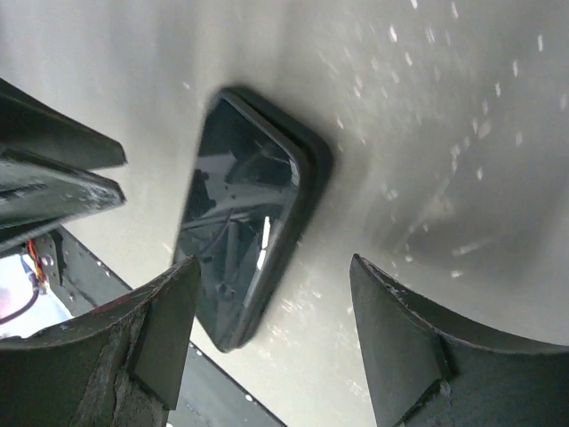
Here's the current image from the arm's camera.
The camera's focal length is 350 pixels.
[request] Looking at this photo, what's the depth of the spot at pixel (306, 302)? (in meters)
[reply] Roughly 0.190 m
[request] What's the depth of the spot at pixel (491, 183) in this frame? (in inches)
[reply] Roughly 4.8 in
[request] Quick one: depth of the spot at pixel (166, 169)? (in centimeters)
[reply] Roughly 23.3 cm
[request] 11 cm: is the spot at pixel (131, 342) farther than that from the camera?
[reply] No
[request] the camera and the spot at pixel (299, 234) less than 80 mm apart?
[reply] No
